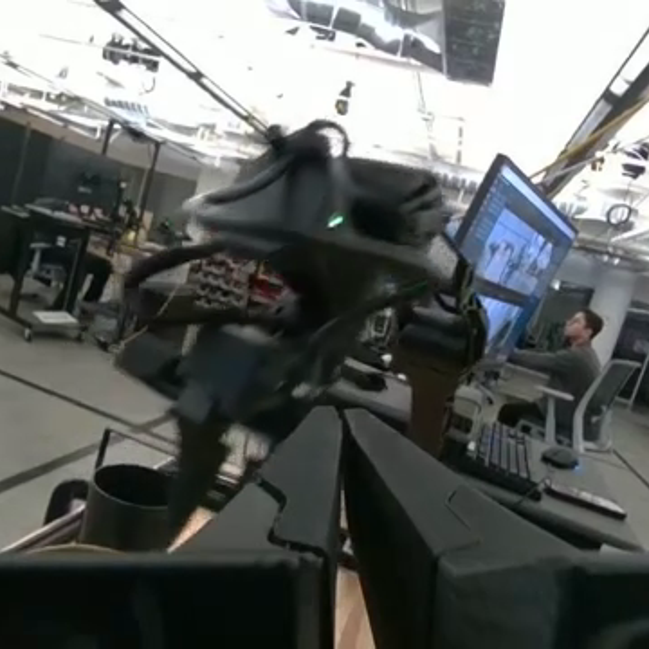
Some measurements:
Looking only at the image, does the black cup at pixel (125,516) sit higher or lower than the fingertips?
lower

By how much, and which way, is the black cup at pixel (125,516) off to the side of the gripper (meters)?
0.131 m to the left

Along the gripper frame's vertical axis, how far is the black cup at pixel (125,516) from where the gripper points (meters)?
0.220 m down

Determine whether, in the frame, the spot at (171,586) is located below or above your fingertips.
below

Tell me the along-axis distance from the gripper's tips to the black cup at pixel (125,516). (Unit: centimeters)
26.0 cm

